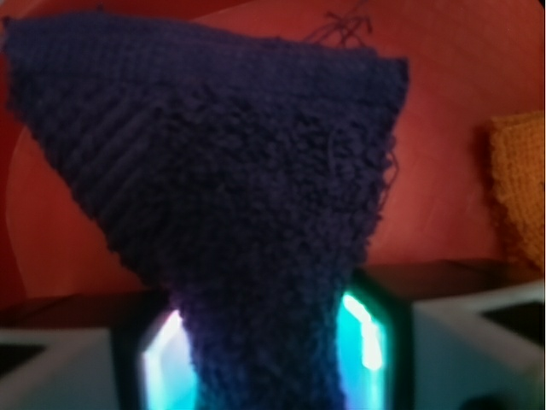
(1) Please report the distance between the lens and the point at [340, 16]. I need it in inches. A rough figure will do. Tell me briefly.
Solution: The point at [340, 16] sits 3 in from the camera.
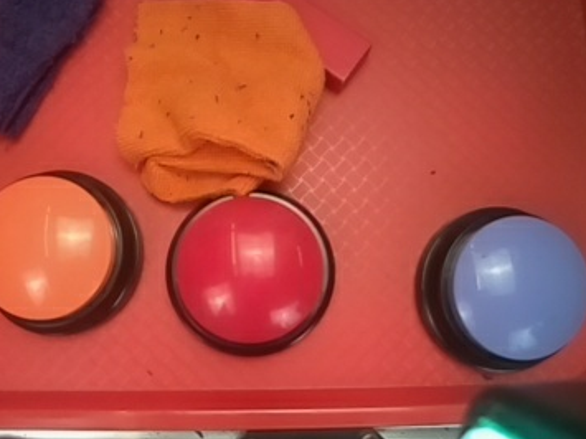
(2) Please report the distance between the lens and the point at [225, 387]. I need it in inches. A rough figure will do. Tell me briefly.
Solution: The point at [225, 387] sits 11 in from the camera.
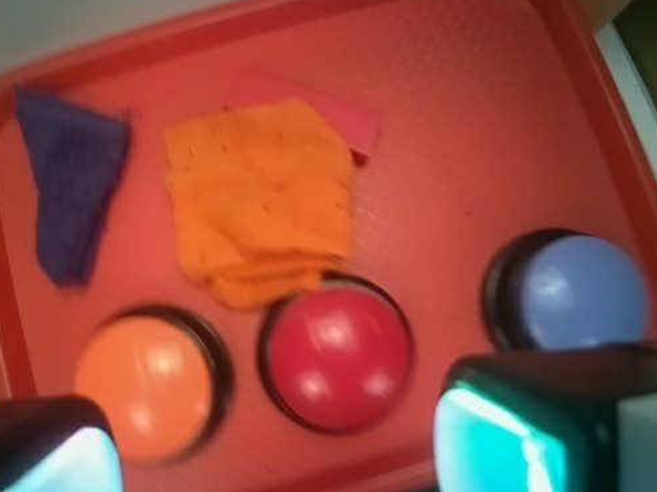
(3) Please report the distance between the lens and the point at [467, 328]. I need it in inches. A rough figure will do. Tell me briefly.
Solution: The point at [467, 328] sits 11 in from the camera.
